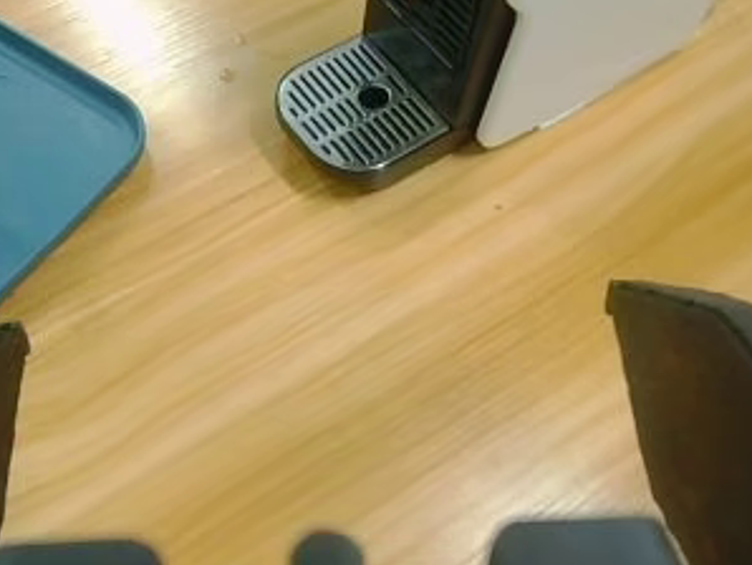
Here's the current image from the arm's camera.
Input: Quick check: width of the drip tray at (359, 119)?
Output: 0.089 m
